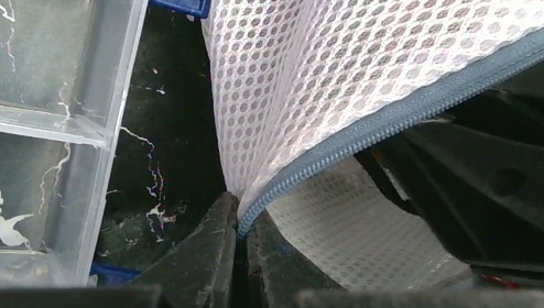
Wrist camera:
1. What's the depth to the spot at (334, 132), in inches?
4 in, roughly.
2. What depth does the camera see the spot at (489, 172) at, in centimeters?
Roughly 13 cm from the viewpoint.
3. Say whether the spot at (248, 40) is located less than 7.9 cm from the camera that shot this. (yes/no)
no
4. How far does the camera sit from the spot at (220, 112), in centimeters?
Depth: 14 cm.
